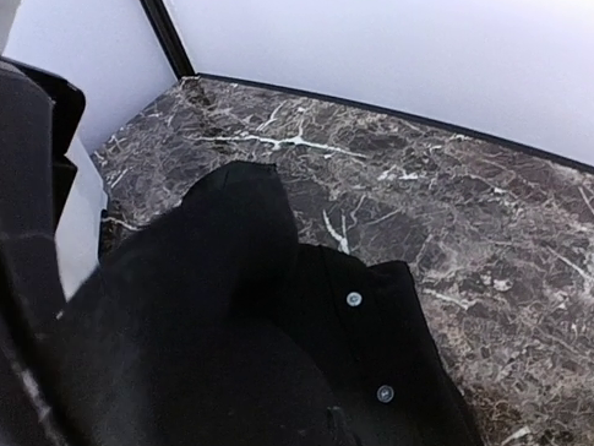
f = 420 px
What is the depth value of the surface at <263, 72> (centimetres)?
About 66.9 centimetres from the camera.

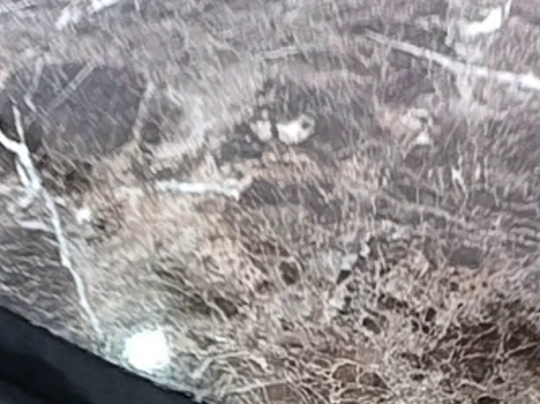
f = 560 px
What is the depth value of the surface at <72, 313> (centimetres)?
About 24.3 centimetres from the camera.

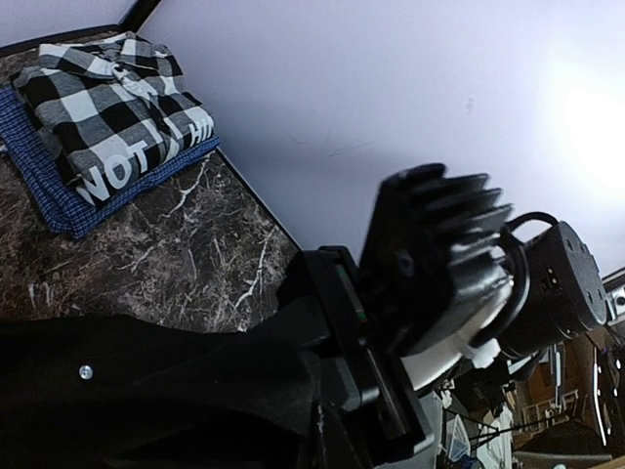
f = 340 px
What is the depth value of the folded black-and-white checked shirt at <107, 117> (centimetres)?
About 31.6 centimetres from the camera.

